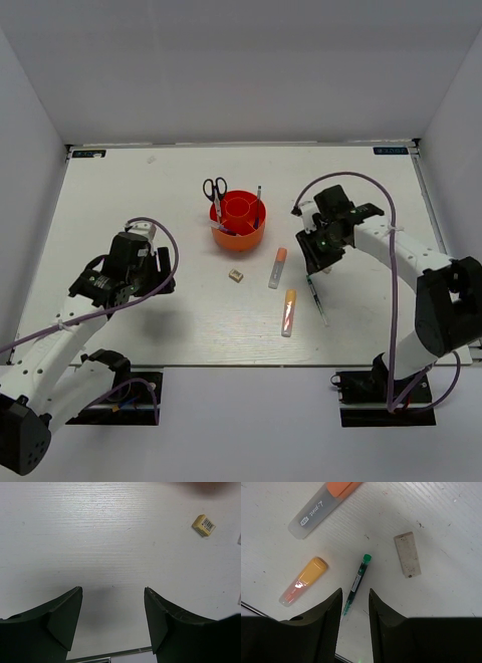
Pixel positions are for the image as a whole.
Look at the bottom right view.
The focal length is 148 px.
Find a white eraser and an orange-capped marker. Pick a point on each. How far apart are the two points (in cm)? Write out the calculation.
White eraser: pixel (407, 554), depth ≈ 17.3 cm
Orange-capped marker: pixel (322, 504), depth ≈ 15.9 cm
Offset in the image plane ≈ 11.0 cm
Depth offset = 17.3 - 15.9 = 1.4 cm
Straight-line distance = sqrt(offset in the image plane^2 + depth offset^2) = sqrt(11.0^2 + 1.4^2) = 11.1 cm
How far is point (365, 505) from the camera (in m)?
0.164
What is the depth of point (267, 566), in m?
0.231
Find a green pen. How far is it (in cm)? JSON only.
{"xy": [356, 581], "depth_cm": 21.0}
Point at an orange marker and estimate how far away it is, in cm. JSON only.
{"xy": [303, 581], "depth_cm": 21.2}
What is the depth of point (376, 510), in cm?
16.5
